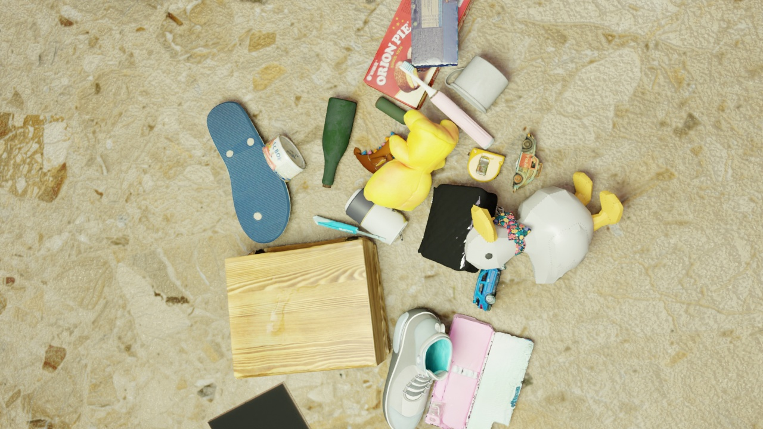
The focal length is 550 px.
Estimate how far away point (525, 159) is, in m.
0.972
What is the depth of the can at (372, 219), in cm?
105.5
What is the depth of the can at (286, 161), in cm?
107.0
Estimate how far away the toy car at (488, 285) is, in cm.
102.9
